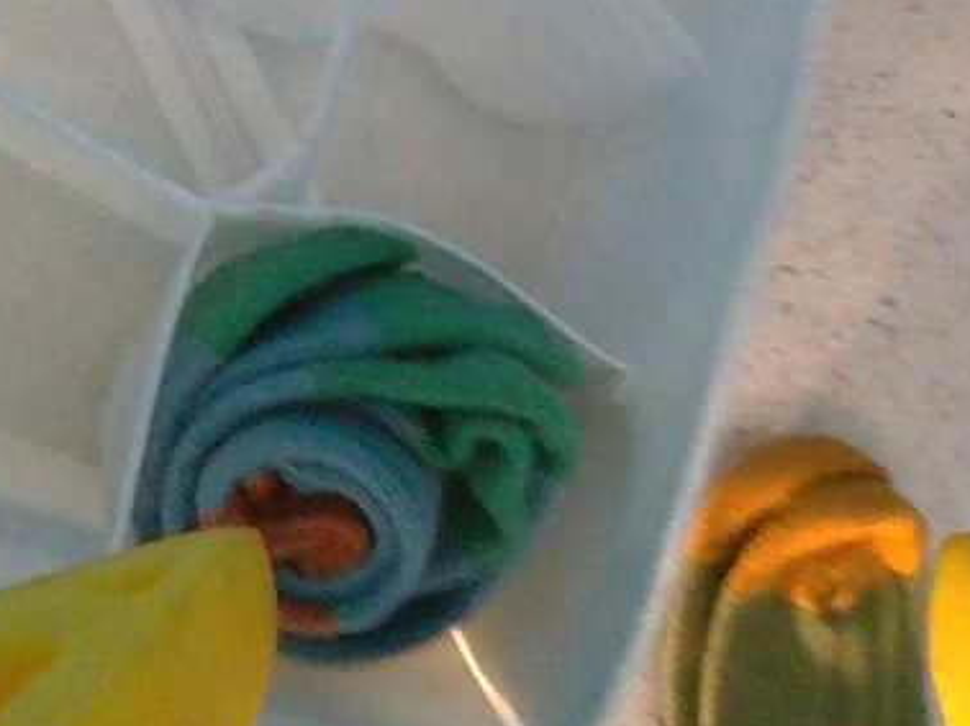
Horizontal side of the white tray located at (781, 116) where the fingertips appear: left
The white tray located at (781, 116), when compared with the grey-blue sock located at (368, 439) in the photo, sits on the right.
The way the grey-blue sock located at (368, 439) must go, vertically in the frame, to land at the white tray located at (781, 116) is up.
